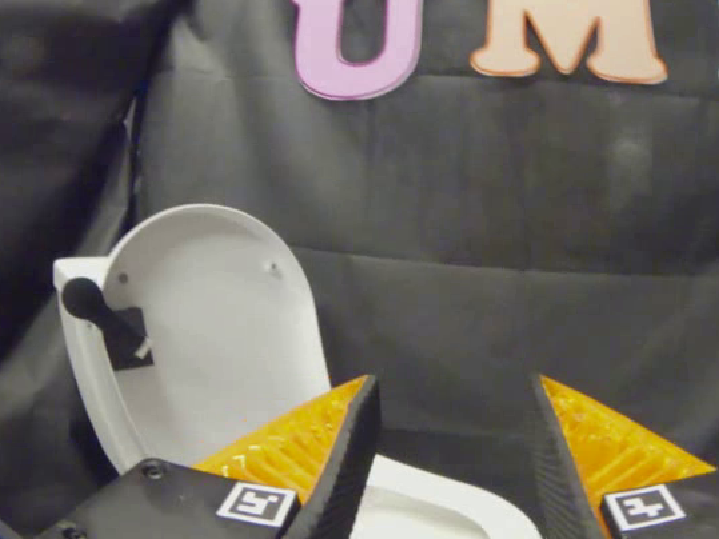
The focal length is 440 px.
[INFO] the spot at pixel [356, 363] z distance from camera: 0.773 metres.
[INFO] estimated depth of the spot at pixel [496, 42]: 0.597 metres.
[INFO] the spot at pixel [384, 318] range from camera: 0.749 metres.
[INFO] camera-to-spot at pixel [499, 400] distance: 0.702 metres.
[INFO] the spot at pixel [480, 375] range from camera: 0.706 metres.
